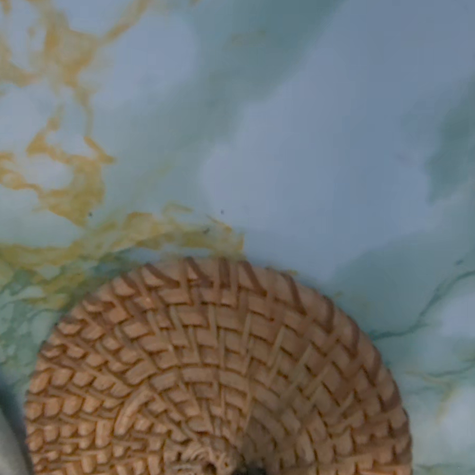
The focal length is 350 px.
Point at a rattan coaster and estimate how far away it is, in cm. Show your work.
Pixel: (206, 368)
Edges: (27, 440), (407, 420)
Apparent size = sqrt((407 - 27)**2 + (440 - 420)**2) = 381 px
Actual size ~ 10.0 cm
Depth = focal length * actual size / apparent size = 350 * 10.0 / 381 = 9.2 cm
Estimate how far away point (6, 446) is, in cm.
9.8
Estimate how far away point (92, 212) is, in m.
0.085
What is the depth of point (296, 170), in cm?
7.8
